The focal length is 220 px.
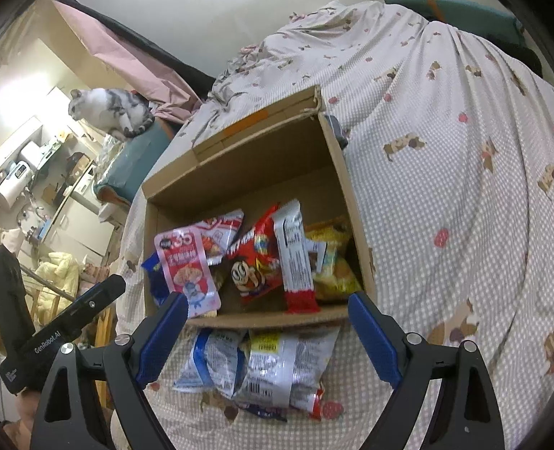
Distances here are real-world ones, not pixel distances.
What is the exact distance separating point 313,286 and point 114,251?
2598 mm

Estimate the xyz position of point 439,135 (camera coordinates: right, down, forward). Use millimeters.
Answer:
(246, -138, 249)

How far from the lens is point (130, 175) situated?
526mm

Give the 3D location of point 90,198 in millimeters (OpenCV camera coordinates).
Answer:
(-2233, -350, 1948)

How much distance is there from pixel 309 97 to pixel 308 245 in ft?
0.882

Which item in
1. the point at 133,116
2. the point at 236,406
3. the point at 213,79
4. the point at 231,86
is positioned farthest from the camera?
the point at 213,79

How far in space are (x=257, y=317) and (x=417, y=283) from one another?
0.169 metres

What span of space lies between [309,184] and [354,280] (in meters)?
0.146

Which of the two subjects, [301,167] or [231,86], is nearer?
[301,167]

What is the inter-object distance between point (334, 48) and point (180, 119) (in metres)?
0.761

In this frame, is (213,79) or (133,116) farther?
(213,79)

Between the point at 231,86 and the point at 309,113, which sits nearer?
the point at 309,113

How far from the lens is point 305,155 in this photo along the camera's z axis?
25.7cm

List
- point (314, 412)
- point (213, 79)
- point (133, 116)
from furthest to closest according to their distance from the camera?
point (213, 79), point (133, 116), point (314, 412)

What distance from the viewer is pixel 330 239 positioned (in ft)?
0.705

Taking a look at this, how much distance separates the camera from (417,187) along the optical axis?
243 millimetres

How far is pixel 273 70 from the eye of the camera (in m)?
0.765

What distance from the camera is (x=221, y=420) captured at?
0.195 metres

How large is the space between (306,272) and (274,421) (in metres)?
0.179

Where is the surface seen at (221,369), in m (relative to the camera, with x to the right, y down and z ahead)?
(-0.060, 0.159, 0.201)

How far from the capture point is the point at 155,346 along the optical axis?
0.226 ft

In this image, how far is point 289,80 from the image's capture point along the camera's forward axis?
0.649m

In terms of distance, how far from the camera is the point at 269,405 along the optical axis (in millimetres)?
172
